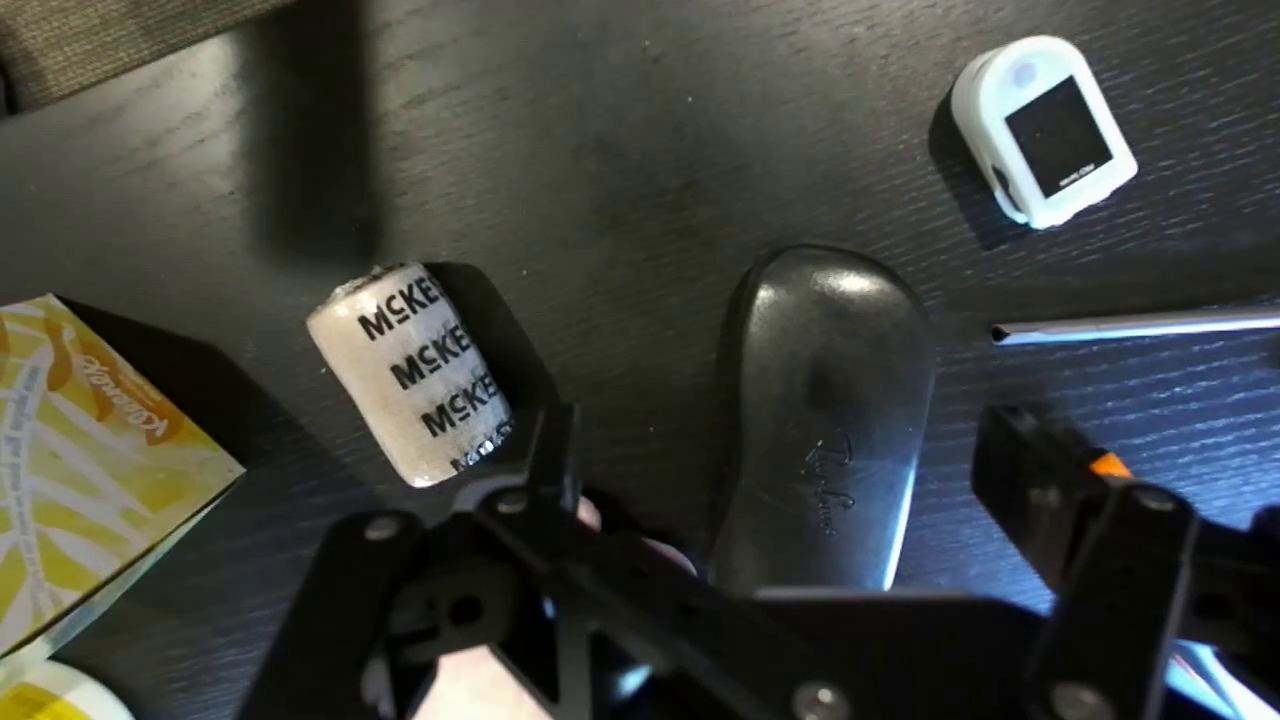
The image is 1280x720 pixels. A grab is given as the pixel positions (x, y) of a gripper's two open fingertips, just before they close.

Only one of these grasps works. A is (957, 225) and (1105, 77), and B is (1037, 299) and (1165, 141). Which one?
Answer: A

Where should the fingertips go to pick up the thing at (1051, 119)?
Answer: [[926, 196], [1123, 73]]

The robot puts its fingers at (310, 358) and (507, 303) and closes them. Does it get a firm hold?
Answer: Yes

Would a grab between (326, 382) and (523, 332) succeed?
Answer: Yes

